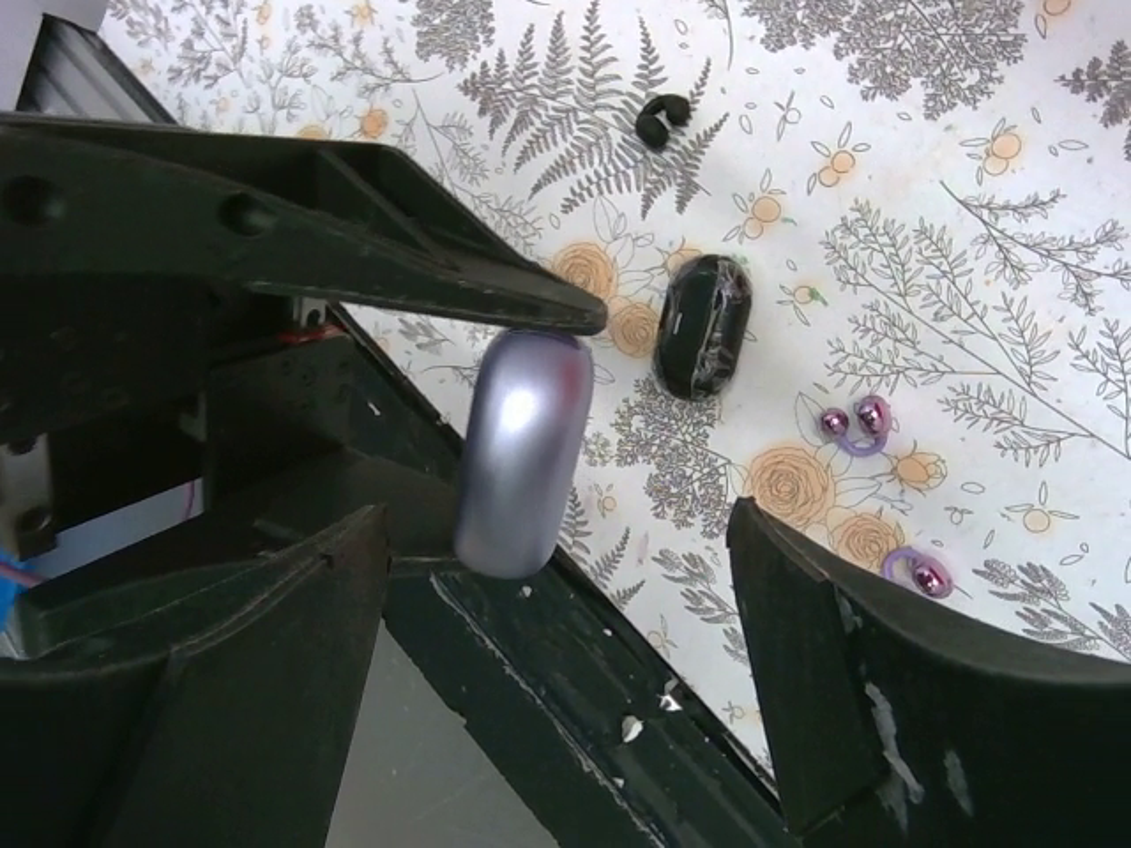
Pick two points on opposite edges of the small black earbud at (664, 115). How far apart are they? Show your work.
Real size ≈ 2.7 cm
Opposite edges: (641, 139), (683, 97)
Size in the image = sqrt((683 - 641)^2 + (139 - 97)^2) = 59 px
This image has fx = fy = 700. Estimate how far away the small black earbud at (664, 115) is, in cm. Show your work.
Distance from the camera = focal length * real size / size in the image = 700 * 2.7 / 59 = 32.0 cm
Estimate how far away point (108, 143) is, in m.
0.126
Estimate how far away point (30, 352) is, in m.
0.133
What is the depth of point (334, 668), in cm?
11.2
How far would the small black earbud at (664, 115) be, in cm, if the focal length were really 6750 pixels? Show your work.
Distance from the camera = focal length * real size / size in the image = 6750 * 2.7 / 59 = 308.9 cm
